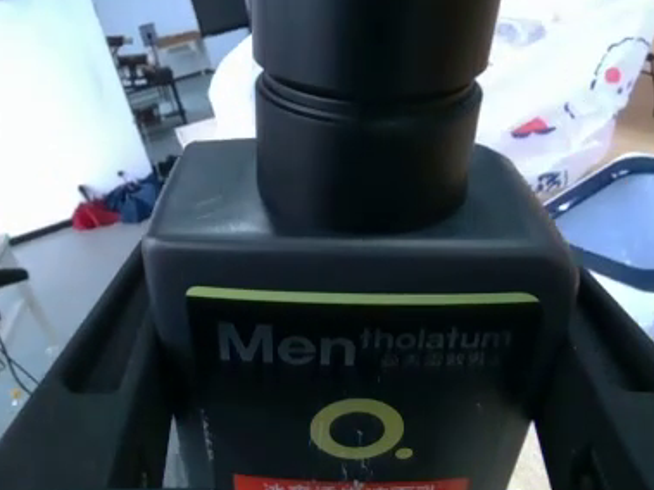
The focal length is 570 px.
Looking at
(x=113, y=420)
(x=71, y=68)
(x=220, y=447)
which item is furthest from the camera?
(x=71, y=68)

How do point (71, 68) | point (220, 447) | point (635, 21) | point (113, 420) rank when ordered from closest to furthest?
point (113, 420) → point (220, 447) → point (635, 21) → point (71, 68)

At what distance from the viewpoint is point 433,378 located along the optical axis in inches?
3.39

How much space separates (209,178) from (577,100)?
0.357m

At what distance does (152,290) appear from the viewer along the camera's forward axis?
0.082m

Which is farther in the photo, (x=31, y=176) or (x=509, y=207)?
(x=31, y=176)

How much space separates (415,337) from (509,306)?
0.55 inches

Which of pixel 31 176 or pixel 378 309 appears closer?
pixel 378 309

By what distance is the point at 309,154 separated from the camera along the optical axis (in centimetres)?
7.5

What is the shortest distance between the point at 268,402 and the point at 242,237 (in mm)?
28

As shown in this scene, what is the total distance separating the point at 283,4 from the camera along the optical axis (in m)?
0.067

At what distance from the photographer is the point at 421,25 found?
0.213 feet

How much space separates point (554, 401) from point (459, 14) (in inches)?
2.41

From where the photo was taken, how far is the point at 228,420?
9.1 cm

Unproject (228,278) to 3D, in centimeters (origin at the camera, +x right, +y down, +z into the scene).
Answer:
(-1.4, 0.5, 7.8)

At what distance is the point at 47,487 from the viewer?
0.064 meters

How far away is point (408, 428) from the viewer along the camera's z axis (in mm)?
91

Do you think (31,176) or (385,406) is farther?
(31,176)

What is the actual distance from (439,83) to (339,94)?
1.2 centimetres

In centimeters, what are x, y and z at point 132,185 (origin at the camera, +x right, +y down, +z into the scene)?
(-119.9, -36.9, 340.3)

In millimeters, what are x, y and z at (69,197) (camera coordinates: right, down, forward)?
(-1590, -296, 3401)

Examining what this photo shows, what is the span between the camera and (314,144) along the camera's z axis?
0.241ft

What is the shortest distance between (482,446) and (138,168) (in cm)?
369.0
